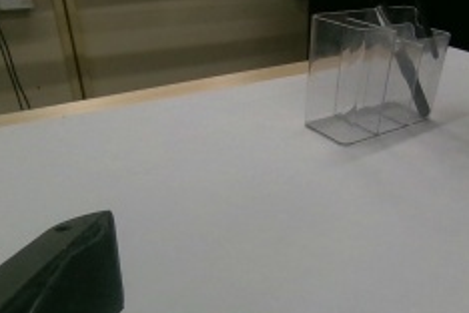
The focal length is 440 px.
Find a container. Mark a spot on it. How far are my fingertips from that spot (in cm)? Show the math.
Where the fingertips would meet: at (316, 227), depth ~ 11.4 cm
Container: at (355, 79), depth ~ 35.4 cm
Forward = object depth - fingertip depth = 35.4 - 11.4 = 24.0 cm
Right of the fingertips ~ 5.3 cm
Down from the fingertips ~ -10.5 cm
Total distance = sqrt(forward**2 + right**2 + down**2) = sqrt(24.0**2 + 5.3**2 + (-10.5)**2) = 26.7 cm
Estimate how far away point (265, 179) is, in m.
0.332
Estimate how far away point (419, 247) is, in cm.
27.1
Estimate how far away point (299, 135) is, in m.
0.400
